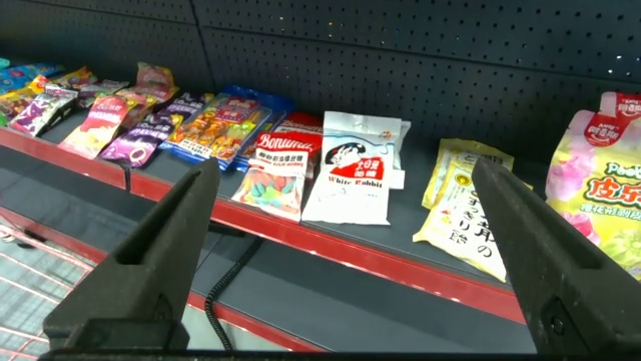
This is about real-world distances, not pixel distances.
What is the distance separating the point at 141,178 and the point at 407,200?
496mm

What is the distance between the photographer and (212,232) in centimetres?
98.7

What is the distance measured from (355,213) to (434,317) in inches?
18.38

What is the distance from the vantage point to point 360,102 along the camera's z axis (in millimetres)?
689

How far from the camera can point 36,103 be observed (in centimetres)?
75.8

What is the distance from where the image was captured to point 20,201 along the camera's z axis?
1132 mm

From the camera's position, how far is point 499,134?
2.038ft

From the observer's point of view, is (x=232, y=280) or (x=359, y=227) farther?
(x=232, y=280)

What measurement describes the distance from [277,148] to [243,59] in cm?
25.8

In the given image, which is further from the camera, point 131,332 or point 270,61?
point 270,61

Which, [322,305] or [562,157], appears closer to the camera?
[562,157]

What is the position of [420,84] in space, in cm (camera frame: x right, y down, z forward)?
(18.7, -17.9, 61.3)

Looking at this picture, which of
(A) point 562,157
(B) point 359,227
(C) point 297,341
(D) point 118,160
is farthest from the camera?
(C) point 297,341

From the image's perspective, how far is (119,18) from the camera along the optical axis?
78.3cm

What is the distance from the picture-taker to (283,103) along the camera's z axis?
0.73m

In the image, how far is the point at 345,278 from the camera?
88.7cm

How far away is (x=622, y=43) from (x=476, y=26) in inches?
7.53

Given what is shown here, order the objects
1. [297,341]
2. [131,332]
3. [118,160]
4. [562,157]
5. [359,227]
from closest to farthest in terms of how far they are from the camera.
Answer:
[131,332] → [562,157] → [359,227] → [118,160] → [297,341]

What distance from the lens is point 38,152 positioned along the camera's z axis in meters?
0.74

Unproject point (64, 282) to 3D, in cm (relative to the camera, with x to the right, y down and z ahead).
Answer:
(-79.2, 31.5, 102.1)

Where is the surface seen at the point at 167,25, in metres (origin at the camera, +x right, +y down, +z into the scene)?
(-0.343, -0.351, 0.742)

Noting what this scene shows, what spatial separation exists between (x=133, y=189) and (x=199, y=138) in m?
0.17

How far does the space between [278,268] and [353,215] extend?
1.514 ft
